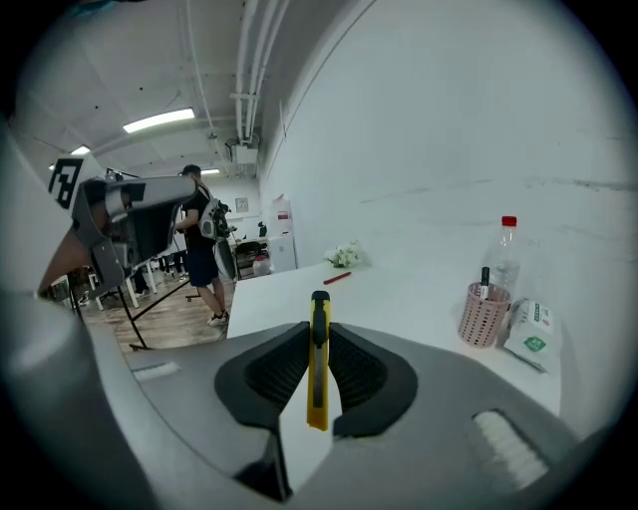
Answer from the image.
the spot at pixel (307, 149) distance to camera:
106 centimeters.
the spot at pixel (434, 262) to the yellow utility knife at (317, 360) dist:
48 centimeters.
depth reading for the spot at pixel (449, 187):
32 centimeters.
